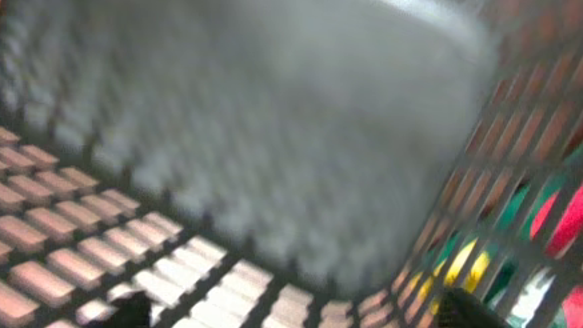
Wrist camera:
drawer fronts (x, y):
Not in view
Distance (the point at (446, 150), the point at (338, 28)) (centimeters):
12
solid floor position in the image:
(252, 131)
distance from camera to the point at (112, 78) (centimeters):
34
